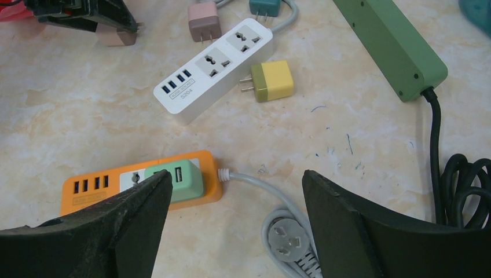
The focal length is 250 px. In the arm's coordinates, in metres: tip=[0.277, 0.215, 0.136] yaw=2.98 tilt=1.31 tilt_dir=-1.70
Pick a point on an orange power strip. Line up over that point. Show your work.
Orange power strip: pixel (98, 185)
Going straight down, the gripper lands at: (251, 211)
Error right in the picture: about -0.155 m
Error up in the picture: about 0.021 m
Picture right, in the arm's axes = (cos(yaw), sin(yaw)) = (cos(2.98), sin(2.98)) = (-0.987, 0.161)
Picture up, in the arm's axes = (-sin(yaw), cos(yaw)) = (-0.161, -0.987)
Move = error right * picture right + error up * picture up = -0.155 * (-0.987, 0.161) + 0.021 * (-0.161, -0.987) = (0.150, -0.046) m
Target = tip + move = (0.277, 0.215) + (0.150, -0.046) = (0.427, 0.169) m
Length of the move = sqrt(0.150^2 + (-0.046)^2) = 0.157 m
Lined up to begin with (within 0.02 m)? 0.157 >= 0.02, so no
